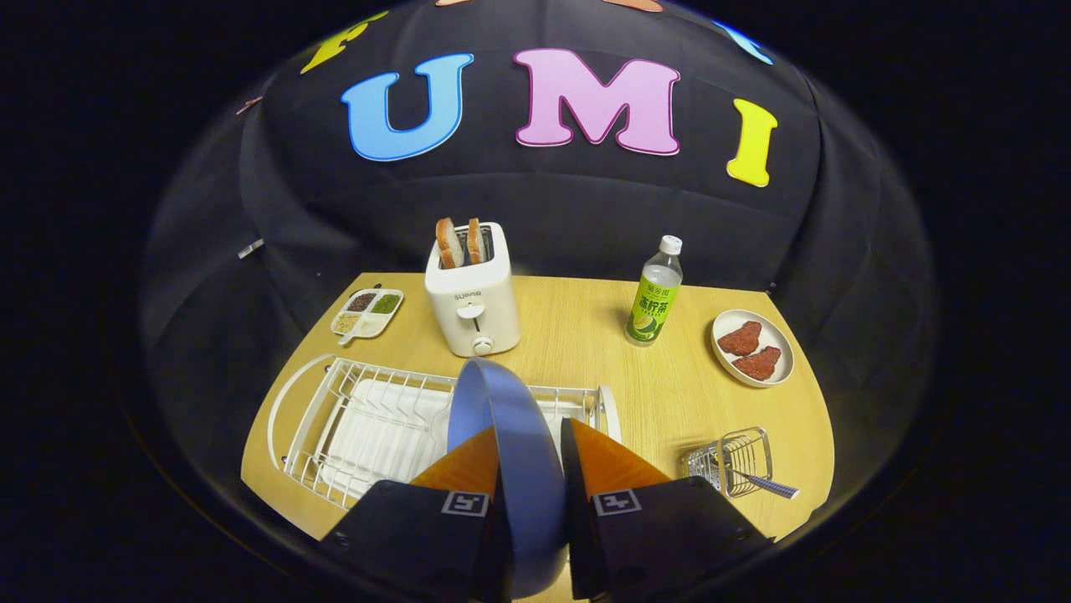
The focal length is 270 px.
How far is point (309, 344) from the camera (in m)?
0.434
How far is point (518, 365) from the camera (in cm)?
41.7
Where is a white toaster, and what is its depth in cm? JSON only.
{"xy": [470, 290], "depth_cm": 32.6}
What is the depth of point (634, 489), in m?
0.066
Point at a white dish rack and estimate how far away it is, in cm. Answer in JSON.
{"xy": [370, 436], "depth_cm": 29.2}
